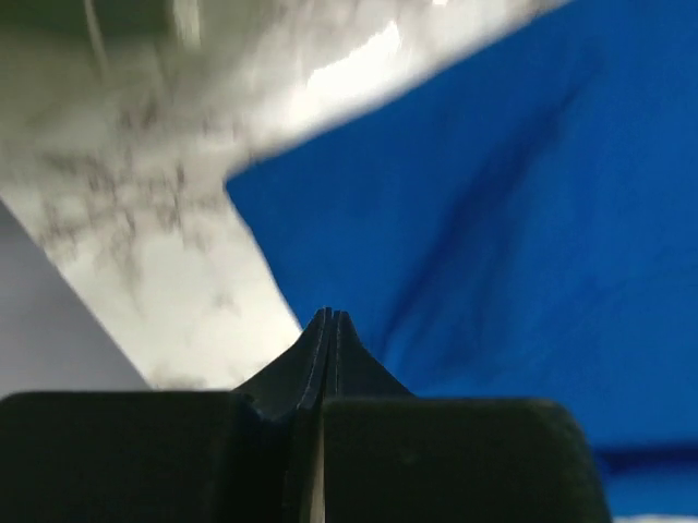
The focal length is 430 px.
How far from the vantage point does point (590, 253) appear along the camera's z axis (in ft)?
0.60

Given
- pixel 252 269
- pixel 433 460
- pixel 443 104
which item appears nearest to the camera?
pixel 433 460

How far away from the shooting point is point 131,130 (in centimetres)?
19.9

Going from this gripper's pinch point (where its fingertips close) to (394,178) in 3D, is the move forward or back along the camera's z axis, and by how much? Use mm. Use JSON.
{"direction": "forward", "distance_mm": 39}

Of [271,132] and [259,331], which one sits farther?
[259,331]

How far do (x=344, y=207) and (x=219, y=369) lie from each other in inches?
5.34

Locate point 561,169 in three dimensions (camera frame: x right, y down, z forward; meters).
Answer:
(0.084, -0.039, 0.171)

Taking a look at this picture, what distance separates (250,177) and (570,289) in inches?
6.14

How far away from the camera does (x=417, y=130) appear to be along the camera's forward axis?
0.583 ft

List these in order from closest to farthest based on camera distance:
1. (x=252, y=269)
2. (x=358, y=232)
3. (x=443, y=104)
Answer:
(x=443, y=104), (x=358, y=232), (x=252, y=269)

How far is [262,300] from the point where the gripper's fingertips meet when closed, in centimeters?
9.4

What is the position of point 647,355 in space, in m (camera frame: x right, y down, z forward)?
(0.141, 0.043, 0.202)

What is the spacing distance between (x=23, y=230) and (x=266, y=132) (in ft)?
0.53

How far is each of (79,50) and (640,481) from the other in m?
0.36

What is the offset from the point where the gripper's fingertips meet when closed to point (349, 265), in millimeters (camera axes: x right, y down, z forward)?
(5, -19, 62)

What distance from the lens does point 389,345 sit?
0.738 ft

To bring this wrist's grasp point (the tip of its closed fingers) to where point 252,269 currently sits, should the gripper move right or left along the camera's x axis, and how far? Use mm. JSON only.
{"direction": "left", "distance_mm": 46}

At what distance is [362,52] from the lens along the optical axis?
168 millimetres

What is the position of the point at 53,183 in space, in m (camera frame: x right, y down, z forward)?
(-0.155, -0.043, 0.219)

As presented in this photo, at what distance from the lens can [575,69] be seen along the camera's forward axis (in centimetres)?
15.6

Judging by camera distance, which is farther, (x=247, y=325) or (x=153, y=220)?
(x=247, y=325)

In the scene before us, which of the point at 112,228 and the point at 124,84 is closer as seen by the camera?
the point at 124,84

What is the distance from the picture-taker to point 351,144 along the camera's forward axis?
0.18 meters

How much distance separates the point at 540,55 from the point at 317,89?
3.42 inches

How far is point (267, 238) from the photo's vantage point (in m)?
0.21

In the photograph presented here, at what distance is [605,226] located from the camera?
177 mm

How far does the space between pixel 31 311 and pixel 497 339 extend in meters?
0.28
